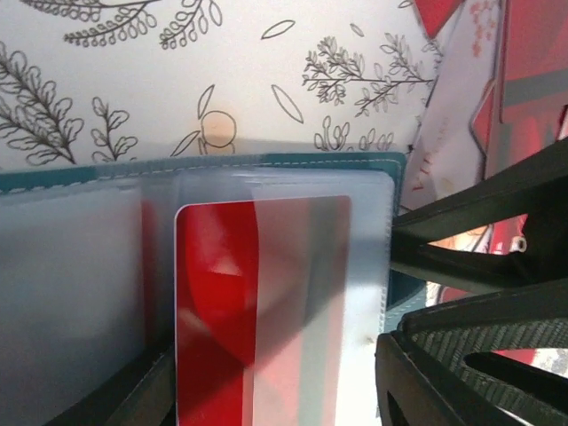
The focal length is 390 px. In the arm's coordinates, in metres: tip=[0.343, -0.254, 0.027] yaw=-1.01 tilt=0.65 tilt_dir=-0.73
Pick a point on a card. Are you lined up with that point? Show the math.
Card: pixel (260, 248)
Going straight down, the gripper lands at: (274, 340)
Offset right in the image: about -0.003 m
Offset up in the image: about 0.027 m
Image right, in the arm's axes = (cos(yaw), sin(yaw)) = (cos(-1.01), sin(-1.01)) = (0.532, -0.847)
Image up, in the arm's axes = (-sin(yaw), cos(yaw)) = (0.847, 0.532)
Move = offset right * image right + offset up * image up = -0.003 * (0.532, -0.847) + 0.027 * (0.847, 0.532) = (0.021, 0.017) m
Target = tip + move = (0.343, -0.254) + (0.021, 0.017) = (0.364, -0.237) m
Distance to move = sqrt(0.021^2 + 0.017^2) = 0.027 m
Lined up (within 0.02 m)? 0.027 >= 0.02, so no
